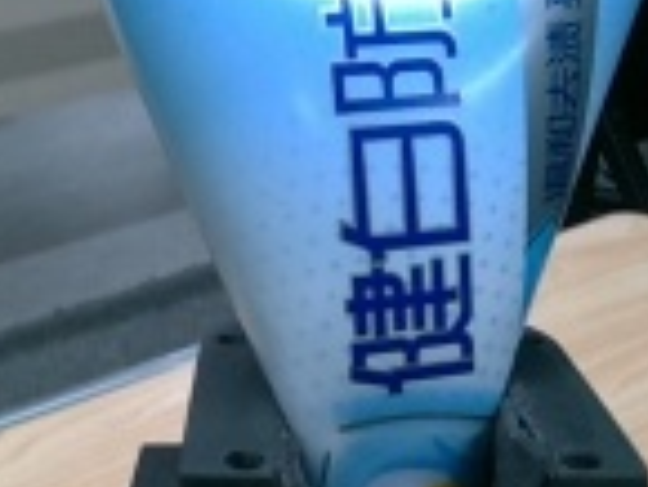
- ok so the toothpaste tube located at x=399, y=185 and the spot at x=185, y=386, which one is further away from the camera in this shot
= spot at x=185, y=386
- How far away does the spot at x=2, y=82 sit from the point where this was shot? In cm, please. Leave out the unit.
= 152
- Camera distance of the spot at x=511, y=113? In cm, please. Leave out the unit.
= 8
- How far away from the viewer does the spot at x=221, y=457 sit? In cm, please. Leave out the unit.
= 8
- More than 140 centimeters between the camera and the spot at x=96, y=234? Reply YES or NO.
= YES
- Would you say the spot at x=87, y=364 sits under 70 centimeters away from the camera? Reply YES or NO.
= NO
